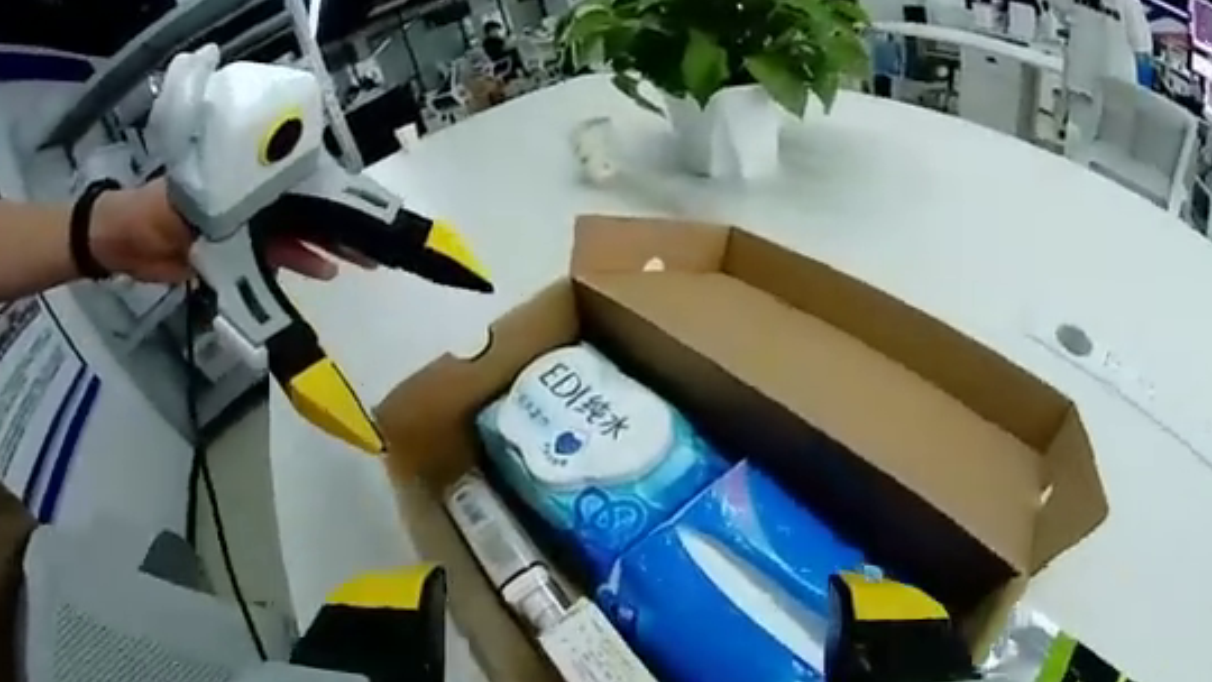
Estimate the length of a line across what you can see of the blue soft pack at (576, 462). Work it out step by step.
Physical size ≈ 8.7 cm
Edges: (529, 505), (654, 392)
Size in the image = √((654 - 529)² + (505 - 392)²) = 169 px
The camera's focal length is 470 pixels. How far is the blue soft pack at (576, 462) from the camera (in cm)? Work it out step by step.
Depth = focal length · physical size / size in the image = 470 · 8.7 / 169 = 24.2 cm
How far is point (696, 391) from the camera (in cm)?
24.0
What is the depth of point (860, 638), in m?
0.07
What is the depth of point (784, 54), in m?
0.43
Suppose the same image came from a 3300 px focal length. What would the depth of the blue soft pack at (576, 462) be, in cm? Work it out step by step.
Depth = focal length · physical size / size in the image = 3300 · 8.7 / 169 = 169.9 cm
